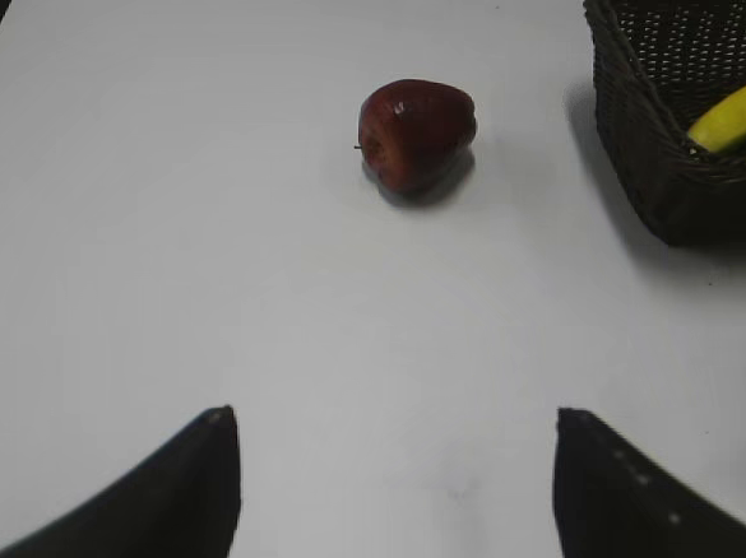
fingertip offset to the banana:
9.4 inches right, 1.3 inches up, 13.5 inches forward
